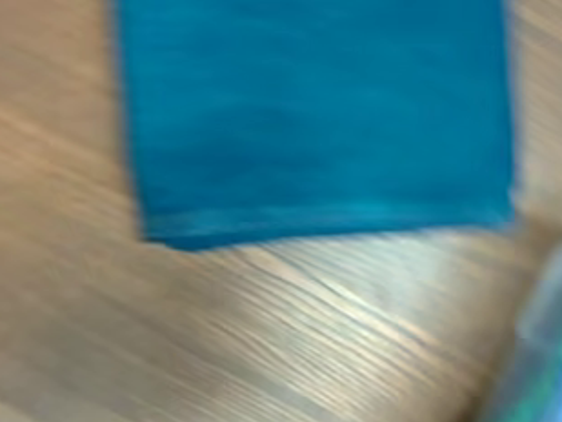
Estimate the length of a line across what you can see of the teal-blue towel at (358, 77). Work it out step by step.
Actual size ~ 21.5 cm
Edges: (121, 92), (508, 69)
Size in pixels = sqrt((508 - 121)**2 + (92 - 69)**2) = 388 px
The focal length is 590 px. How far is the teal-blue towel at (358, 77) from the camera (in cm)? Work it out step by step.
Distance from the camera = focal length * actual size / size in pixels = 590 * 21.5 / 388 = 32.7 cm
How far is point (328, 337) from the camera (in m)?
0.374
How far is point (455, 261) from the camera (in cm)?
38.0
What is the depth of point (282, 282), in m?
0.372
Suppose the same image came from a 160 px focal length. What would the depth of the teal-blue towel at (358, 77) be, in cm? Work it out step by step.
Distance from the camera = focal length * actual size / size in pixels = 160 * 21.5 / 388 = 8.9 cm
